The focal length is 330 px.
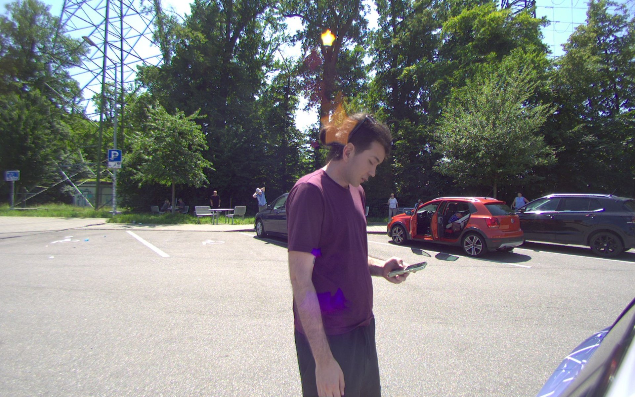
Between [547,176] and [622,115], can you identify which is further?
[622,115]

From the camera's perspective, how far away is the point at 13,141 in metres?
26.4

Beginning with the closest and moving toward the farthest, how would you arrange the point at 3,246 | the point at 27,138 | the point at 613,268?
1. the point at 613,268
2. the point at 3,246
3. the point at 27,138

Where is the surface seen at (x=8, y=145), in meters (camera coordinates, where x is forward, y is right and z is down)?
(27.01, -25.06, -3.89)

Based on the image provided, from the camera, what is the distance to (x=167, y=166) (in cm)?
1755

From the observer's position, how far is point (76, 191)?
38435mm

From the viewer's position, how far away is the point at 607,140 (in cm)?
1980

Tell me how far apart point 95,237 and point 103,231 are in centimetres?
193

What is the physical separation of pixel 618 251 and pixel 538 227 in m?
1.78

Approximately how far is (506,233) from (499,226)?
0.22 metres

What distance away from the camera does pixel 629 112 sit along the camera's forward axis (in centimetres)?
2179

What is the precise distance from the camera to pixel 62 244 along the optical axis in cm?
949

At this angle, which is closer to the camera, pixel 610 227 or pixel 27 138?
pixel 610 227

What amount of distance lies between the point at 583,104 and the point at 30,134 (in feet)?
135

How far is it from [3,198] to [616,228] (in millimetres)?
55862

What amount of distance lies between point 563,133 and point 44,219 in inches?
1195

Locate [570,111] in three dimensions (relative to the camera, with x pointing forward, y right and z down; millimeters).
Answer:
(21185, 16597, -5128)

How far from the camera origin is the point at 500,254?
8.40 metres

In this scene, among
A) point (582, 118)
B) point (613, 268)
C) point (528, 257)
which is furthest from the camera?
point (582, 118)

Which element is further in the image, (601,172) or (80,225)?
(601,172)

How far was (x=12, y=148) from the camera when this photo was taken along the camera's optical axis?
1056 inches

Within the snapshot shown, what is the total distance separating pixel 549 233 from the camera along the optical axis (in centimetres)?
943

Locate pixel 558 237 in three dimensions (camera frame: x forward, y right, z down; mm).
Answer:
(9239, 6891, 1160)
